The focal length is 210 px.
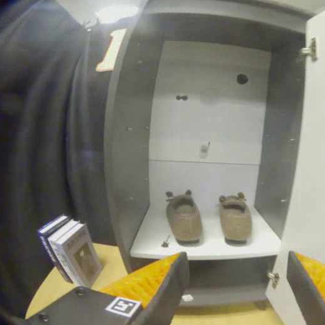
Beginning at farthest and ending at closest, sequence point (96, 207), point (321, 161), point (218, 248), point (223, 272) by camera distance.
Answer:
1. point (96, 207)
2. point (223, 272)
3. point (218, 248)
4. point (321, 161)

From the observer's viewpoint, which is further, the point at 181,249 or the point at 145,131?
the point at 145,131

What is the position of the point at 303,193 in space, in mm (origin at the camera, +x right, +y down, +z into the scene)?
(248, 65, 302)

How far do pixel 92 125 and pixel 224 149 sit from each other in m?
0.577

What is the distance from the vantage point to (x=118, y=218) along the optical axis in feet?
1.197

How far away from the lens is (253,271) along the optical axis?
50.9cm

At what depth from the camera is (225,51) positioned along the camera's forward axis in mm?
570

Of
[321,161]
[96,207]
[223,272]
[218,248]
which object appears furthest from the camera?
[96,207]

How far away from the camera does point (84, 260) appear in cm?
60.1

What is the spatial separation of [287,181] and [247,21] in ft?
1.481

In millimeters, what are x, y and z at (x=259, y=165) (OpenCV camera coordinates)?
(298, 7, 594)

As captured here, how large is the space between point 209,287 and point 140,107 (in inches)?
22.55

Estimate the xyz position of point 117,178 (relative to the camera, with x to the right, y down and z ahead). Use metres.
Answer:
(-0.087, 0.031, 0.380)

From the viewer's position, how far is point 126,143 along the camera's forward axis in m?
0.433

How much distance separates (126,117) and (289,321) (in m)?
0.609

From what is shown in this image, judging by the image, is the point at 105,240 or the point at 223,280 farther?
the point at 105,240

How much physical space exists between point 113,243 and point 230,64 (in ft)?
3.155

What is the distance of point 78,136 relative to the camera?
2.852 feet

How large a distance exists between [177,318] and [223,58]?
0.927 meters

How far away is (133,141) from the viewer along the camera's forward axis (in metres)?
0.481

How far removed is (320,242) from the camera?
0.230m

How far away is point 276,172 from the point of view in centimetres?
44.6

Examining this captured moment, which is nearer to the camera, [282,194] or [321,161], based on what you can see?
[321,161]
